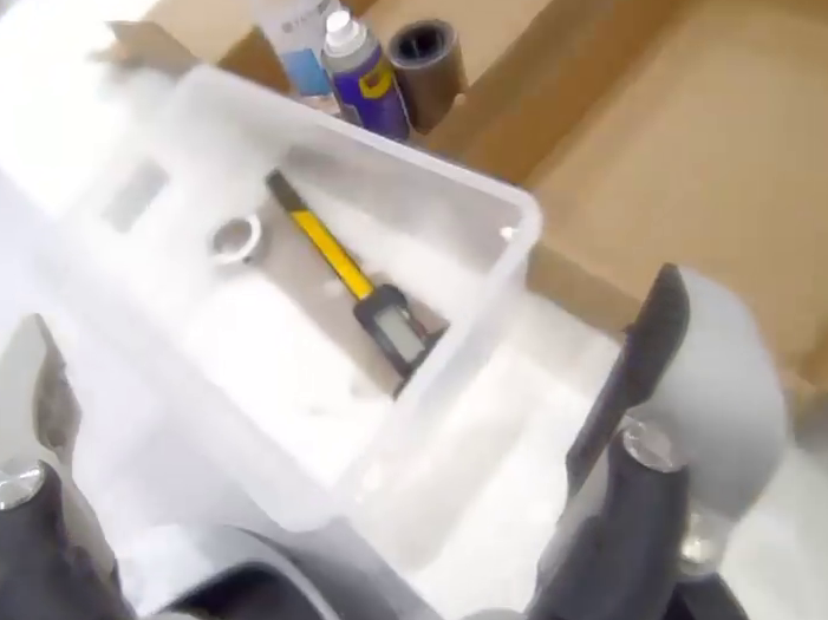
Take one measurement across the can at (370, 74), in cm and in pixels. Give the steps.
Actual size: about 4.2 cm
Endpoints: (335, 88), (391, 67)
Size in pixels = sqrt((391 - 335)^2 + (88 - 67)^2) = 60 px
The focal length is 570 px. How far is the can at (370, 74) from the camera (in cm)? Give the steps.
Distance = focal length * actual size / size in pixels = 570 * 4.2 / 60 = 39.9 cm
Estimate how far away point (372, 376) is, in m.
0.375
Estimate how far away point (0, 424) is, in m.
0.092
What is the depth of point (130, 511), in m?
1.224
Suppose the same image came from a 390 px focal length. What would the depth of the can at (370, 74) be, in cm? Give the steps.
Distance = focal length * actual size / size in pixels = 390 * 4.2 / 60 = 27.3 cm
